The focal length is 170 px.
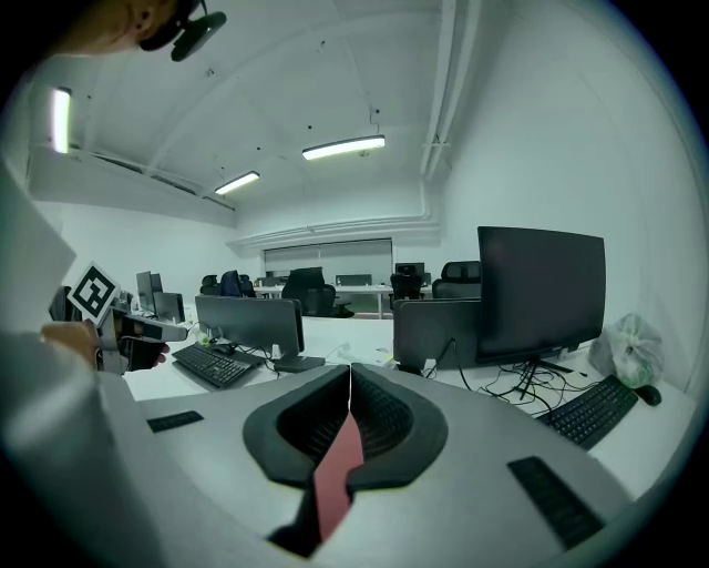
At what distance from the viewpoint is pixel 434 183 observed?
290.3 cm

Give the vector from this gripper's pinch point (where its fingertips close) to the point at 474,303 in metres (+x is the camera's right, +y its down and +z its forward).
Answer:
(0.380, 0.018, 0.342)

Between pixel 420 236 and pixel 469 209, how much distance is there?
1.428 meters

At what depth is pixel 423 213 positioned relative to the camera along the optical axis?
8.759 feet

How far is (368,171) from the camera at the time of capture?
3.190 meters

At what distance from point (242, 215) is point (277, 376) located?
5233 millimetres

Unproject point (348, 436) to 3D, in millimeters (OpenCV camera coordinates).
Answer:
(-12, 344, 289)

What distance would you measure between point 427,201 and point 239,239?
428.9cm

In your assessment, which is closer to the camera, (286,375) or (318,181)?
(286,375)

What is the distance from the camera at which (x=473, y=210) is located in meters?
1.725

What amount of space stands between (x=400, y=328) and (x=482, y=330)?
24.2cm

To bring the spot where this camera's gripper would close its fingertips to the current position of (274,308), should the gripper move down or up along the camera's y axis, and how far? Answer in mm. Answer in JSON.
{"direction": "down", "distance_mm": 64}

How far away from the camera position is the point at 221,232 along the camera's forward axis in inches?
146.88

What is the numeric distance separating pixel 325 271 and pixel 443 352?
365.5 cm

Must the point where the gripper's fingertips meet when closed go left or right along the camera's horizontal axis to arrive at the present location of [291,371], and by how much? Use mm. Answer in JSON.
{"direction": "left", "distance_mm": 217}

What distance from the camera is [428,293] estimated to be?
9.897ft

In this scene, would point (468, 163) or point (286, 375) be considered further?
point (468, 163)

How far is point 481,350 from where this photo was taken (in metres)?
0.362

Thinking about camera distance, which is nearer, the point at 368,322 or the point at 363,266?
the point at 368,322

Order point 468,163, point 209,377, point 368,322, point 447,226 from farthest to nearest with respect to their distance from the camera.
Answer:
point 447,226 > point 468,163 > point 368,322 > point 209,377

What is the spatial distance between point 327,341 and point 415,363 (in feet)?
1.565

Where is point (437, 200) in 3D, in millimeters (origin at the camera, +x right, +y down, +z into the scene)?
(1663, -1603, 2953)

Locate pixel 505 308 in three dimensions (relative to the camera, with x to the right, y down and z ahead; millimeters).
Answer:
(393, 74, 342)

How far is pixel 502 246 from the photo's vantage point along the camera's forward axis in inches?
13.31

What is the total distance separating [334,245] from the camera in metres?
3.863

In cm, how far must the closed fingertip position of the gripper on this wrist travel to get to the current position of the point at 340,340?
78.6

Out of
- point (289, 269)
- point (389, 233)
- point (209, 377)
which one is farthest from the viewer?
point (289, 269)
